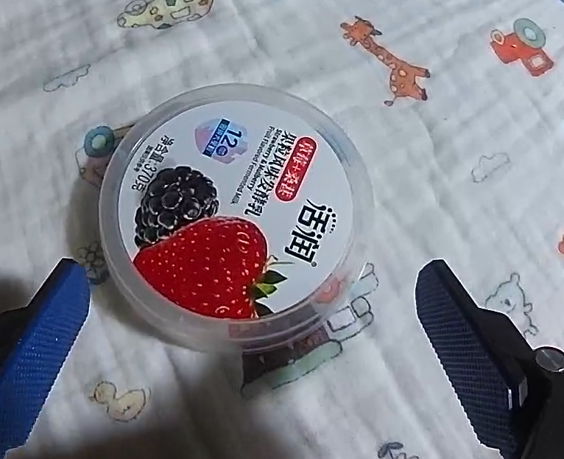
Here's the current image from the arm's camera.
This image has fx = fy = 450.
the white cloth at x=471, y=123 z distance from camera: 17.7cm.
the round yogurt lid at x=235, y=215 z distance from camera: 13.8cm.
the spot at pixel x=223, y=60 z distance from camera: 17.6cm.
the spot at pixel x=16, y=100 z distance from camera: 16.1cm.
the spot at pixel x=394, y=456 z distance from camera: 13.5cm.
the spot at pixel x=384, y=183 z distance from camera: 16.5cm.
